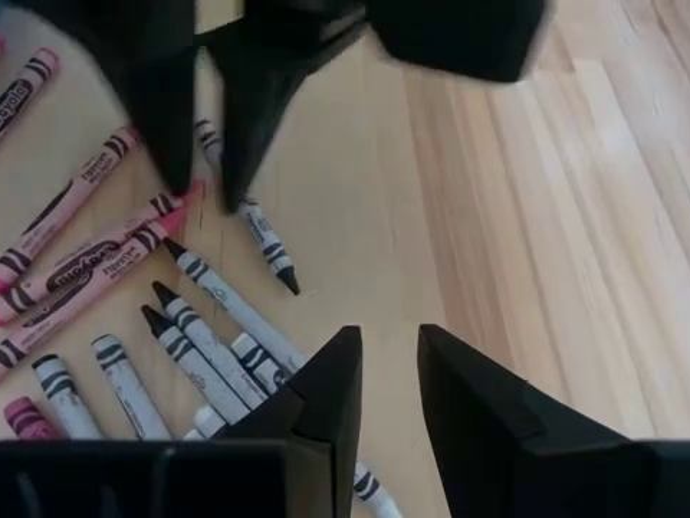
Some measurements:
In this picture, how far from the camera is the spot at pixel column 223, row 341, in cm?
Close to 17.9 cm.

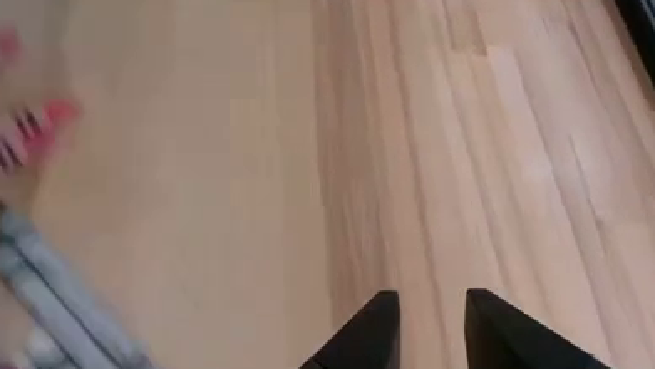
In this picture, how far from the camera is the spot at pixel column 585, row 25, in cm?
Close to 40.3 cm.

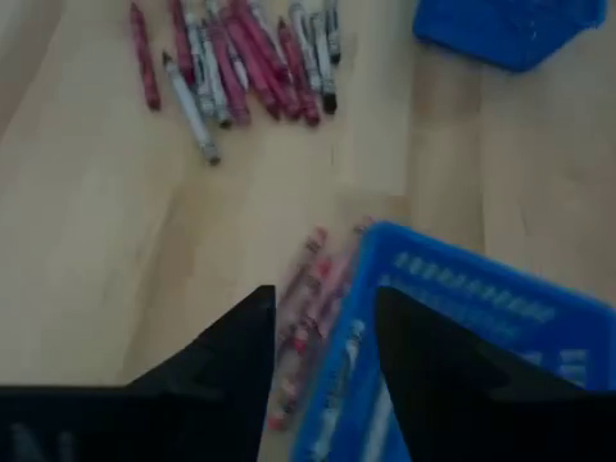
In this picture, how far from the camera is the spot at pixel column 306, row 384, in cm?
Close to 20.3 cm.

